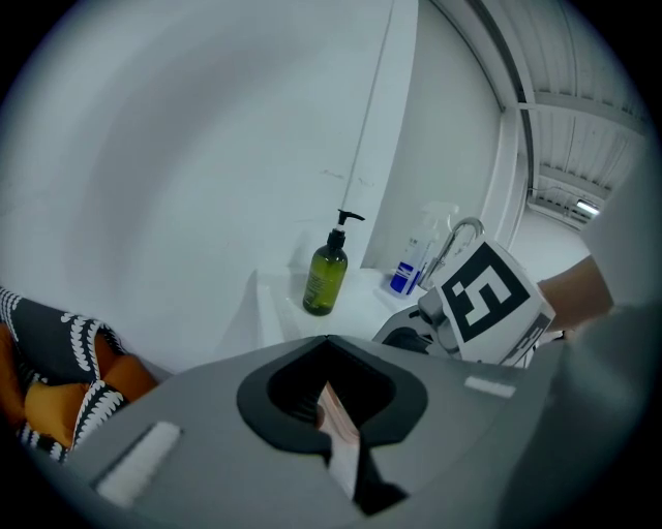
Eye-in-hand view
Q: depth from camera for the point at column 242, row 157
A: 7.5 inches
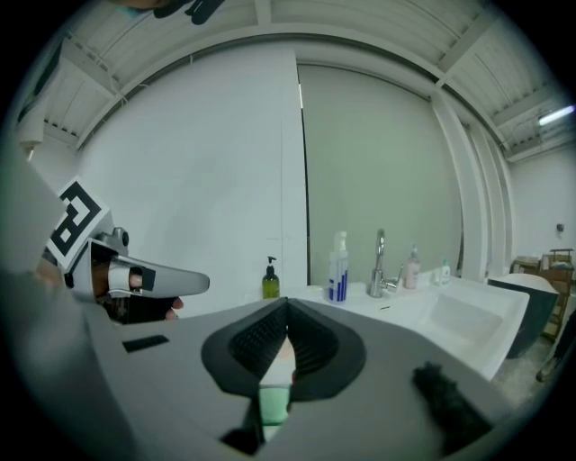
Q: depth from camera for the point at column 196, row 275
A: 5.0 inches
